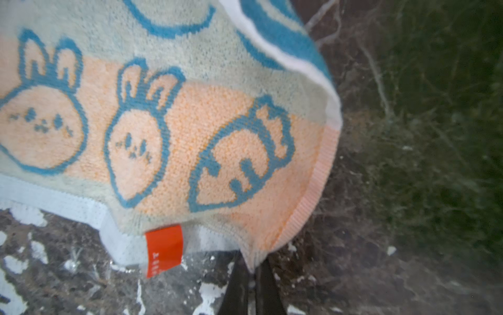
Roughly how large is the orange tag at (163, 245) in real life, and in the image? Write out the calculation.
Actual size: about 2.1 cm
Endpoints: (163, 228), (165, 270)
Size in pixels = sqrt((165 - 163)^2 + (270 - 228)^2) = 42 px
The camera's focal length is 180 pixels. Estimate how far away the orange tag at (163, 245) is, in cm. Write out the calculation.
Depth = focal length * actual size / size in pixels = 180 * 2.1 / 42 = 9.0 cm
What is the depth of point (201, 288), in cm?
10.2
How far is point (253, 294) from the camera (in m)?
0.067
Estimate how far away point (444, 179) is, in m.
0.088
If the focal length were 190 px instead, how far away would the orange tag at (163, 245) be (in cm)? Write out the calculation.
Depth = focal length * actual size / size in pixels = 190 * 2.1 / 42 = 9.5 cm
